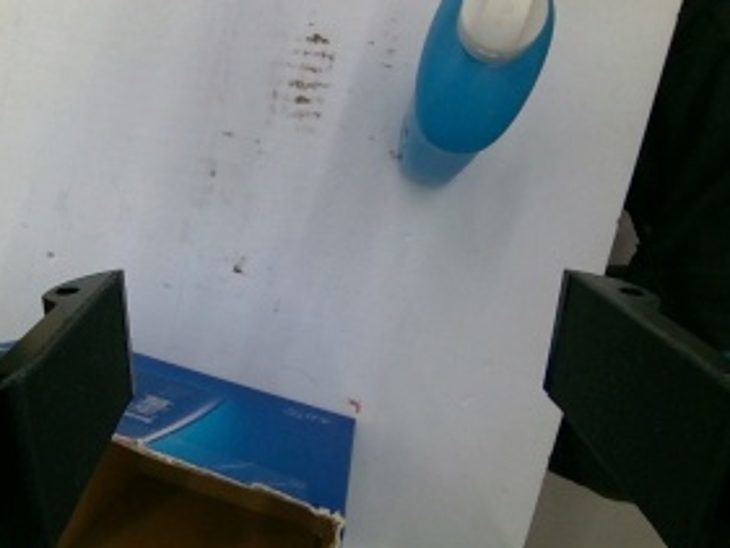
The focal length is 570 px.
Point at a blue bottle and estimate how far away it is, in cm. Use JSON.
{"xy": [487, 42], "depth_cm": 22.3}
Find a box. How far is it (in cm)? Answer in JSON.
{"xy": [209, 520], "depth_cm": 41.2}
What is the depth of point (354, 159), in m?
0.417
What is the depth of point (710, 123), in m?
0.409
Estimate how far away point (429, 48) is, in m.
0.250
